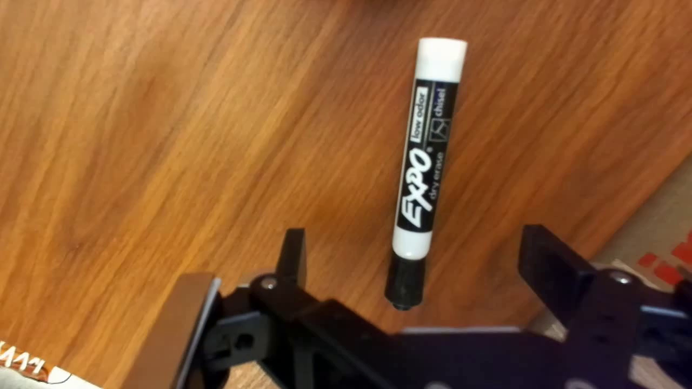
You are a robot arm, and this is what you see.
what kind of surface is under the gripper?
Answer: it's a brown surface with a wood grain.
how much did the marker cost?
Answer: i can't tell what it cost from the photo.
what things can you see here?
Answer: i can see an expo dry erase marker, black gripper fingers, part of something tan with red marks at the right, and something white with dark writing in the bottom left corner.
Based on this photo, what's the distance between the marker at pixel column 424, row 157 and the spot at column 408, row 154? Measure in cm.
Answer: 0.7
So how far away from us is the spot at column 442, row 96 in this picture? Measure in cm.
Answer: 15.6
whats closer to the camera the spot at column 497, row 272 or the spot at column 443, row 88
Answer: spot at column 443, row 88
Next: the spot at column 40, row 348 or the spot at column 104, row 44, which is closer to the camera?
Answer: spot at column 104, row 44
